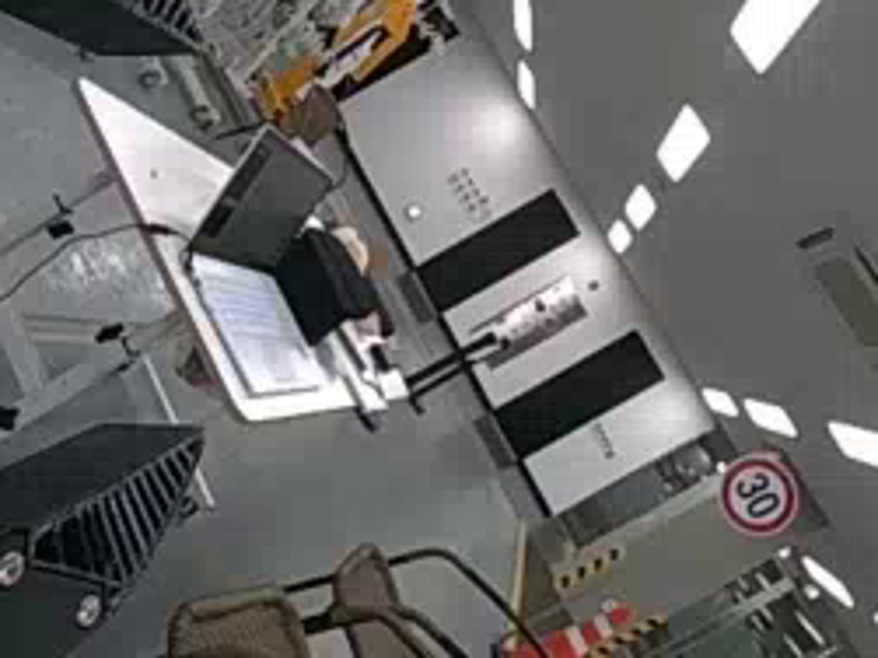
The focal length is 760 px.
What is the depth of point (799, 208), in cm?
426.5
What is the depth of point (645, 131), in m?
6.25
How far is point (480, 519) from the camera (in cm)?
617.9
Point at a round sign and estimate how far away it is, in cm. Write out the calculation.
Location: (760, 484)
Edges: (760, 456), (760, 537)
Apparent size = 537 - 456 = 81 px
Real size ~ 47.2 cm
Depth = focal length * real size / apparent size = 760 * 47.2 / 81 = 442.9 cm
